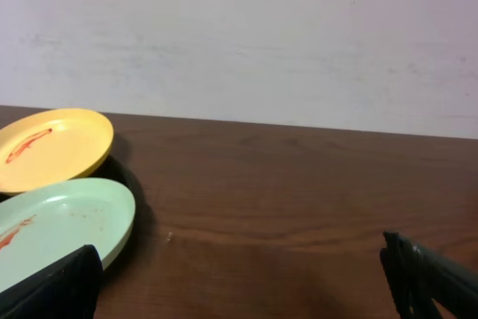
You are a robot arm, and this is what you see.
<question>Relative to the gripper, how far over to the left or right is the mint plate near x=34, y=231 in cm? Use a full sentence.</question>
<answer>The left-right offset of the mint plate near x=34, y=231 with respect to the end effector is 21.5 centimetres to the left.</answer>
<question>In this image, is the yellow plate near x=42, y=150 less than 20 centimetres from the tips of the fingers?</question>
<answer>Nope</answer>
<question>How much more must the gripper move forward for its fingers to be level with the mint plate near x=34, y=231 in cm? Use a full sentence.</question>
<answer>Depth-wise, along the approach, the mint plate near x=34, y=231 lies in front of the fingers by 17.1 centimetres.</answer>
